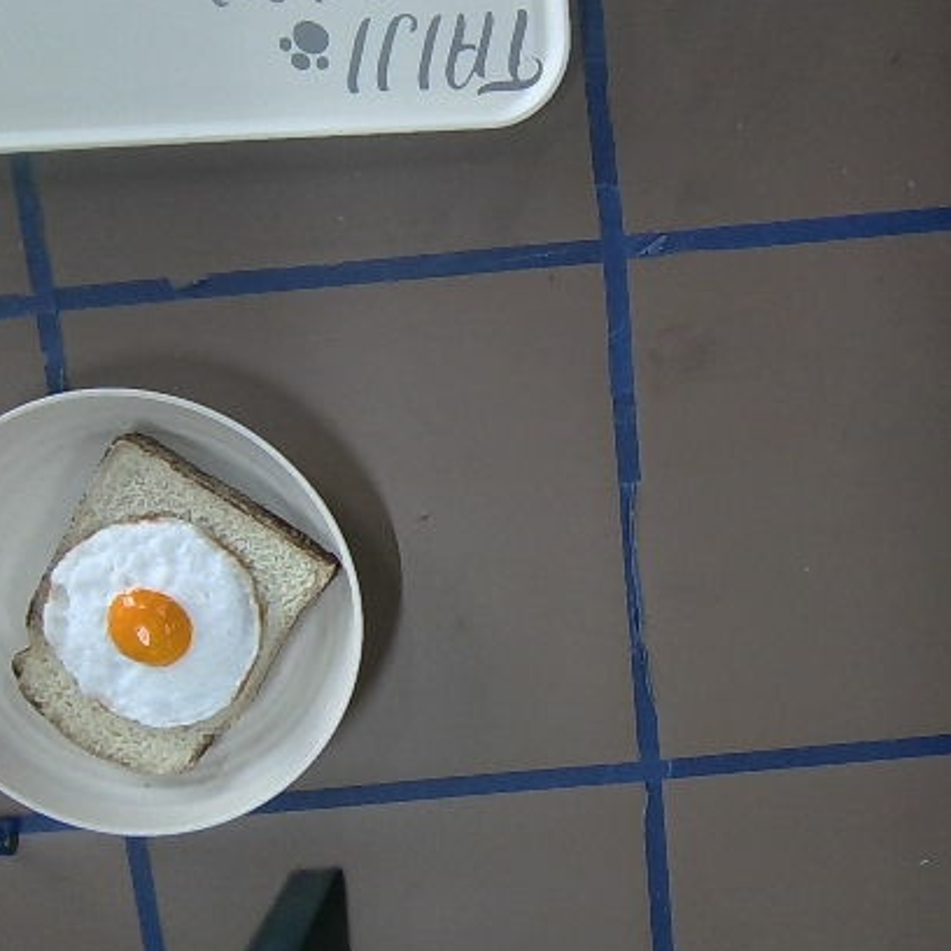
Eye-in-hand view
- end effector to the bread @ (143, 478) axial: 11.9 in.
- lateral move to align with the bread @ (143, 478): 7.9 in left.
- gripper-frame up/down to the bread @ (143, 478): 1.3 in up.
